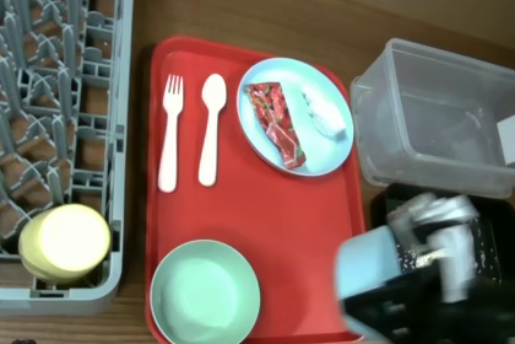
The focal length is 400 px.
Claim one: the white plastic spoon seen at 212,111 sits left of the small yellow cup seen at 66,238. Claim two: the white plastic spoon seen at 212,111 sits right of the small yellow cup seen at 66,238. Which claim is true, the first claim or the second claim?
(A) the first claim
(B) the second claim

B

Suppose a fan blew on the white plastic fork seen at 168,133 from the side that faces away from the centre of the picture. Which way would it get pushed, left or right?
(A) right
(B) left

A

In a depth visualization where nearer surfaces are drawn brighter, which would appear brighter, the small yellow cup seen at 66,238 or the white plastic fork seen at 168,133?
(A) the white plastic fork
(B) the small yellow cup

B

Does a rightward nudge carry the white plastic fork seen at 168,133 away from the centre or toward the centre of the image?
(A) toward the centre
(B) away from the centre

A

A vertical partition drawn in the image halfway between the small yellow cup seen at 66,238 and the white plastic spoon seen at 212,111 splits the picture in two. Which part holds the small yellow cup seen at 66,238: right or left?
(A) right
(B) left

B

